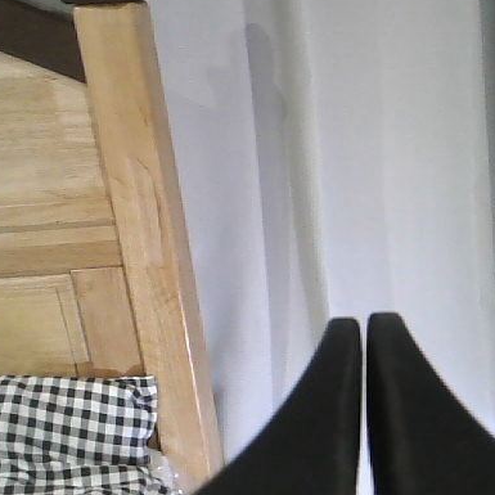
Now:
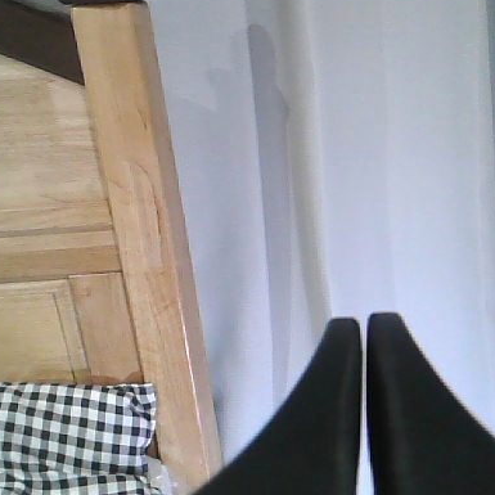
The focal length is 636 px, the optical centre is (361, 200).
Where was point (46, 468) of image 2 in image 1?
[50, 459]
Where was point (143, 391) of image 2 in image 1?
[144, 384]
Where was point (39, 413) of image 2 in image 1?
[42, 405]
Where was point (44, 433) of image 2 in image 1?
[47, 425]
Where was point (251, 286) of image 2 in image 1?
[250, 281]
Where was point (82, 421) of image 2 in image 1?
[85, 412]
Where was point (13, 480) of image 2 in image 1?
[17, 470]
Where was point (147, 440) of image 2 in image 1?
[148, 431]
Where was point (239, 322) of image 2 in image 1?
[238, 316]
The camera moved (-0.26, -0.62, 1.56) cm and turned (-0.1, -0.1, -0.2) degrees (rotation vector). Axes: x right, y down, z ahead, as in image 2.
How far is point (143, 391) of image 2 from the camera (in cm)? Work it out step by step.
Match in image 1: (144, 384)
Lens distortion: small
Without the rotation = (144, 384) rotated by (0.1, 0.1, 0.2) degrees = (145, 382)
Disparity in y = 382 - 391 = -9 px, too small to triangulate
Depth ≈ 77.1 cm
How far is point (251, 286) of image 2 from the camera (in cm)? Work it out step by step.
Match in image 1: (250, 281)
Lens distortion: small
Without the rotation = (250, 281) rotated by (0.1, 0.1, 0.2) degrees = (251, 279)
Disparity in y = 279 - 286 = -7 px, too small to triangulate
Depth ≈ 87.4 cm
